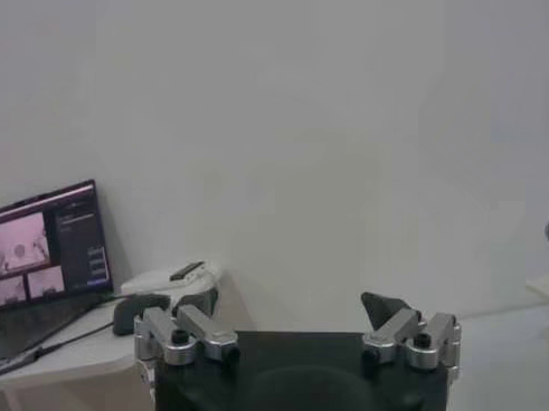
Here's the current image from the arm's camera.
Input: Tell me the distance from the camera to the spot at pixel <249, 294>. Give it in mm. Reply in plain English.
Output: 779 millimeters.
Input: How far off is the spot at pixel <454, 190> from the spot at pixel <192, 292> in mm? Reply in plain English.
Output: Around 509 millimeters, point to point.
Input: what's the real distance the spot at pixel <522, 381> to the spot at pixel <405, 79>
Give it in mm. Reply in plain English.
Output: That's roughly 509 millimeters.
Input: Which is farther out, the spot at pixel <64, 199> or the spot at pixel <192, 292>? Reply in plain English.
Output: The spot at pixel <64, 199> is further away.
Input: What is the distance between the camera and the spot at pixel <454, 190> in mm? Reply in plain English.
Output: It's 667 millimeters away.
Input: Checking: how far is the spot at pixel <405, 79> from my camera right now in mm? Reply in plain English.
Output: About 661 millimeters.
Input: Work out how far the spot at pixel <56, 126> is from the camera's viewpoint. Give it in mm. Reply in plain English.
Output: Close to 835 millimeters.
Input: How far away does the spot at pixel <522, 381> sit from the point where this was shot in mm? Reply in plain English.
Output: 502 millimeters.
